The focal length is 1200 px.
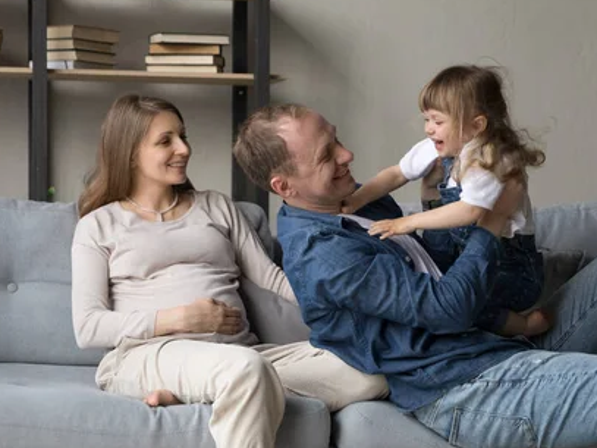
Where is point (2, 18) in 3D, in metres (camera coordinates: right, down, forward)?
(-1.08, -0.75, 4.38)

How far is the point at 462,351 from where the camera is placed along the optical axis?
90.4 inches

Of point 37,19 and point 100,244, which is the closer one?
point 100,244

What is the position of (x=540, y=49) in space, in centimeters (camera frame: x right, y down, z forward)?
(96, -69, 471)

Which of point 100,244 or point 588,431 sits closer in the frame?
point 588,431

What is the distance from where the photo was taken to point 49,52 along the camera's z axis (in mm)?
4121

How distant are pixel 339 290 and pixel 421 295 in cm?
16

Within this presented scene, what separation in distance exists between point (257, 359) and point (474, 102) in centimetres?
75

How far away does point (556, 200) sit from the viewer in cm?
476

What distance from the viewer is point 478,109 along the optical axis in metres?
2.58

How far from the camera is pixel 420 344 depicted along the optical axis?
2303mm

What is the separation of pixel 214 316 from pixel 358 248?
45 centimetres

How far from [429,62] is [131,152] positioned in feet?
6.94

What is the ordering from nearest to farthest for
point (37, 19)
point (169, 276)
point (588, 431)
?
point (588, 431), point (169, 276), point (37, 19)

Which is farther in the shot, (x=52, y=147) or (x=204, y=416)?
(x=52, y=147)

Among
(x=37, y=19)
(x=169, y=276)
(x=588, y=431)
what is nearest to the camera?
(x=588, y=431)

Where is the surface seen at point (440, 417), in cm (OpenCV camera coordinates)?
(28, 37, 231)

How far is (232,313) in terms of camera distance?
2676 mm

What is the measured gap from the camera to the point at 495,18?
4682 mm

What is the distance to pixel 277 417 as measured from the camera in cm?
227

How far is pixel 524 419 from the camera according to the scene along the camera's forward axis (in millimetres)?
2237

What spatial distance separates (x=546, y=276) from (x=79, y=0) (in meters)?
2.26

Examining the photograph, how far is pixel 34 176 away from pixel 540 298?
1.86 meters
